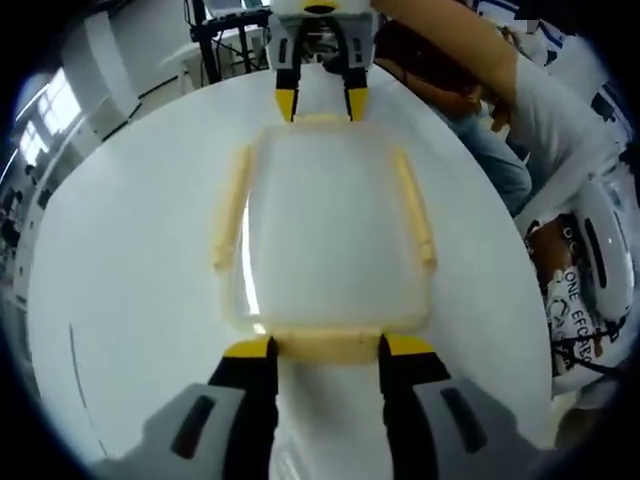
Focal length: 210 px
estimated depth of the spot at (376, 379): 11.0 cm
